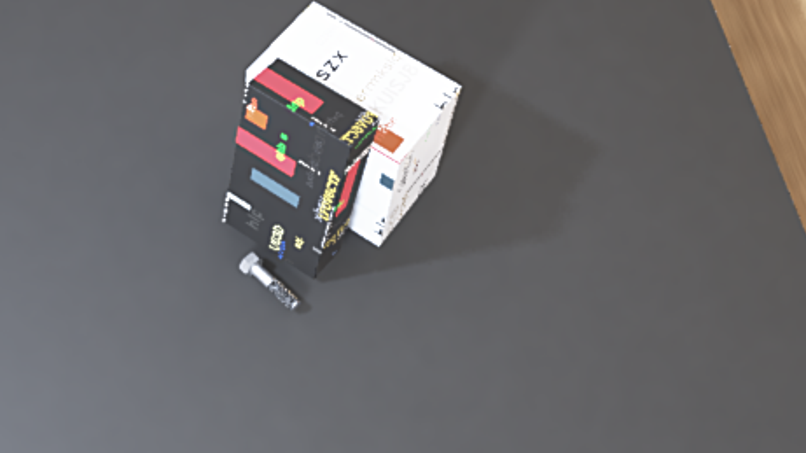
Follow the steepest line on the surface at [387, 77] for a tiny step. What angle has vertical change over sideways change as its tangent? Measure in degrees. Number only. 0
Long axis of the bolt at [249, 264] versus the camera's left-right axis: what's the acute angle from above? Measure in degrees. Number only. 43
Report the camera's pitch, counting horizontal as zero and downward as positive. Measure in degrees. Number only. 57
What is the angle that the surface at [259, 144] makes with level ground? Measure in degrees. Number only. 79
